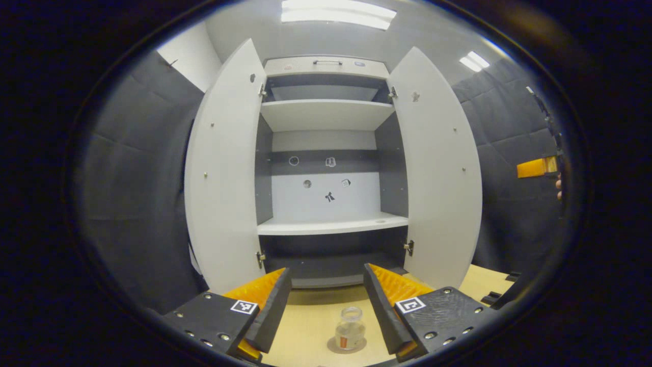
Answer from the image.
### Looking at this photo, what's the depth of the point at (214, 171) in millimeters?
255 mm

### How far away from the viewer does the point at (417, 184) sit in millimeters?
438 mm

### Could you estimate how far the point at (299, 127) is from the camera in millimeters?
712 mm

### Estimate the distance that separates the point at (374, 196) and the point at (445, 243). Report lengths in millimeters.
490 mm

